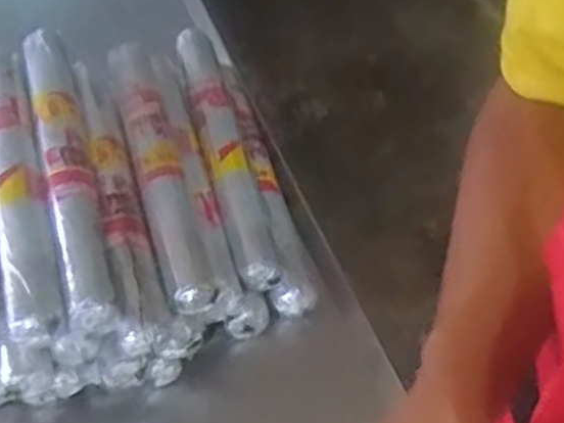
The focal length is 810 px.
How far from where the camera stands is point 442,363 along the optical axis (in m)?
0.332

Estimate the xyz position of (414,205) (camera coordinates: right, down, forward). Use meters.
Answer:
(0.304, -0.013, 1.852)

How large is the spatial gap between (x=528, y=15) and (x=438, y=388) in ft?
0.607

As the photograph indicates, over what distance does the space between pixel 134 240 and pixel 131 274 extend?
0.034 m

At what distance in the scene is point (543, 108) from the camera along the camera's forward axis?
0.401m

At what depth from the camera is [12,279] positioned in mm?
533

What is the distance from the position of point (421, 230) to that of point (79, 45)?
86.6 cm

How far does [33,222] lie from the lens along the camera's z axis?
0.568 m

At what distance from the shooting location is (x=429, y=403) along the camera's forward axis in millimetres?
320

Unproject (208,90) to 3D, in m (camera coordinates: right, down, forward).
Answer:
(-0.065, -0.107, 0.726)

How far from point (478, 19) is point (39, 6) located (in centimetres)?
136.2

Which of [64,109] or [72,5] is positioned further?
[72,5]

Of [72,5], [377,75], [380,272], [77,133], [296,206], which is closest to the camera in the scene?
[77,133]

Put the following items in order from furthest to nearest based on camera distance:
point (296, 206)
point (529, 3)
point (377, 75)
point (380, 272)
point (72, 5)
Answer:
point (377, 75) → point (380, 272) → point (72, 5) → point (296, 206) → point (529, 3)

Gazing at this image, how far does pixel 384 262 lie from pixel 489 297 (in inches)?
55.86

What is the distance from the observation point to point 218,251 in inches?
24.03

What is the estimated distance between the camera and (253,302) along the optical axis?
62.7cm

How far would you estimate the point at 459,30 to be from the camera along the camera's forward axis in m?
2.108

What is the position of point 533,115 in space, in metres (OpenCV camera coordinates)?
(0.126, -0.048, 0.403)

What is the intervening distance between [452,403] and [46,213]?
358 mm

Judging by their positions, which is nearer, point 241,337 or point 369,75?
point 241,337

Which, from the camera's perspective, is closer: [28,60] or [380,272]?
[28,60]

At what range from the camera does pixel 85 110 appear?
2.227 ft
